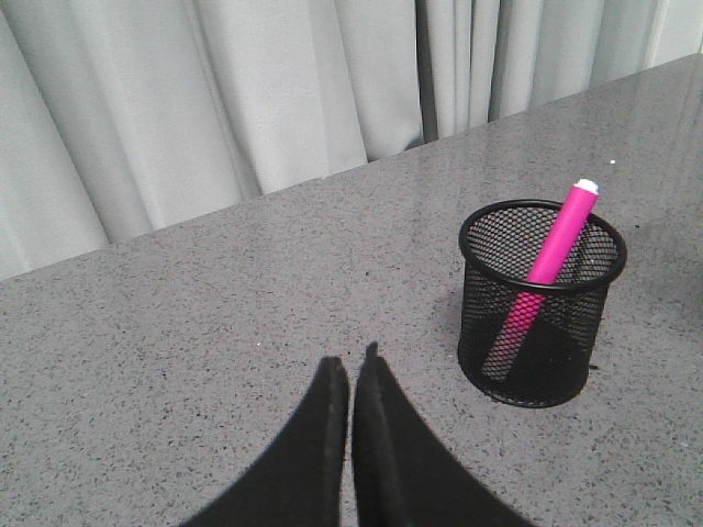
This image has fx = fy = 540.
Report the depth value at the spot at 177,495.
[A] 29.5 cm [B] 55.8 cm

A

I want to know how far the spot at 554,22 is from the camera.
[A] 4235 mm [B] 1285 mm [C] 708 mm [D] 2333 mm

C

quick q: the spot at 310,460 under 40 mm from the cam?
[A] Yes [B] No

B

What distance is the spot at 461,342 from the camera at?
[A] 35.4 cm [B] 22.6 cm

A

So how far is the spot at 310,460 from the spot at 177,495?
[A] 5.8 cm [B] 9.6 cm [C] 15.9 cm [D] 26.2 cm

D

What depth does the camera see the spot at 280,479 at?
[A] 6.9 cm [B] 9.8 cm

A

